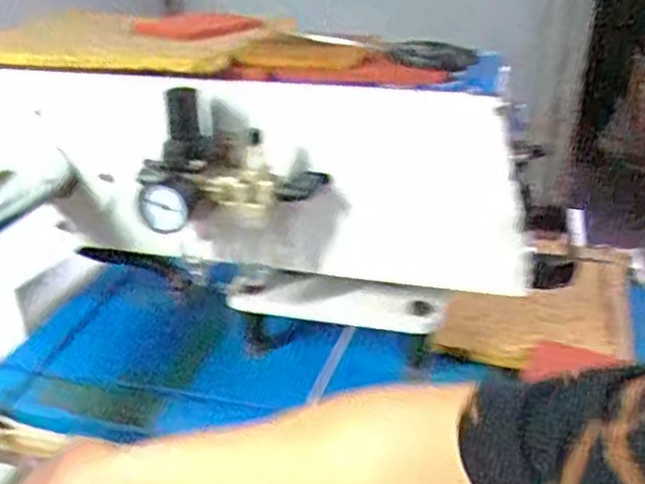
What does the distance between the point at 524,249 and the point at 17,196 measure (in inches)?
18.27

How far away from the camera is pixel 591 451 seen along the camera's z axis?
25.9 centimetres

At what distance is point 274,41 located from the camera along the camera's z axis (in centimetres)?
57.3

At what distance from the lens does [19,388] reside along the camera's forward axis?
2.008 ft

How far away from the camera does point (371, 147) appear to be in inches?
21.80

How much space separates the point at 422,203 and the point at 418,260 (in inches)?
3.47

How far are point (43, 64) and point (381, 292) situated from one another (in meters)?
0.342

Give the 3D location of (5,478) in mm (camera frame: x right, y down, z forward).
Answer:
(-394, 294, 828)

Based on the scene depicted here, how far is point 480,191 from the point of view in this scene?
1.847ft

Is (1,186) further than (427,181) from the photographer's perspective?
Yes

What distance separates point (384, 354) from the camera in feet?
2.002

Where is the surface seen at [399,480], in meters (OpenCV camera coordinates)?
(0.040, 0.122, 0.342)

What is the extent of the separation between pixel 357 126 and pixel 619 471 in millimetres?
349

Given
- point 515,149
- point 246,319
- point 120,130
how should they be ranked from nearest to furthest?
point 515,149
point 120,130
point 246,319

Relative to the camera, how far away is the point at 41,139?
1.918 ft

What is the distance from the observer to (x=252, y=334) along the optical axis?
62.1cm

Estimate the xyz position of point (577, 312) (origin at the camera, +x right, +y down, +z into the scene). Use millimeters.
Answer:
(259, 72, 677)

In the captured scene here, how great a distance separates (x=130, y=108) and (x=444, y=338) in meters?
0.363

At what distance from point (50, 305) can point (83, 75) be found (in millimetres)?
286

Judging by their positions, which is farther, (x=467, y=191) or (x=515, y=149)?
(x=467, y=191)

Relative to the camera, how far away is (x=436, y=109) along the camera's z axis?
487mm

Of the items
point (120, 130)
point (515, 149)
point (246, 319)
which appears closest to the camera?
point (515, 149)

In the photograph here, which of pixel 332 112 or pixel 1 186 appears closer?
pixel 332 112
